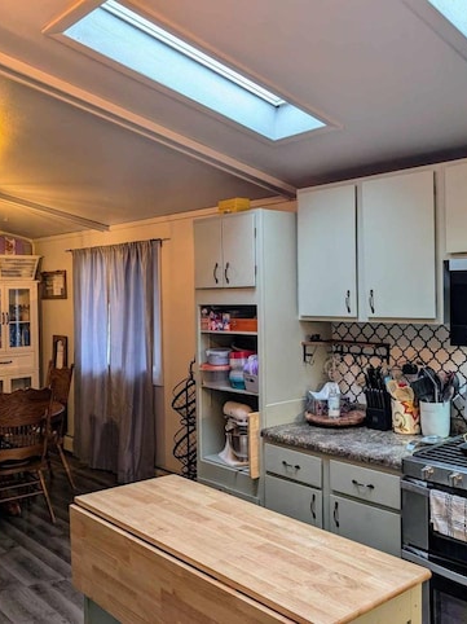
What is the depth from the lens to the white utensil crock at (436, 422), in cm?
291.0
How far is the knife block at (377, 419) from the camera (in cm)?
314.4
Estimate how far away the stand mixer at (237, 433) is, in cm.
357.4
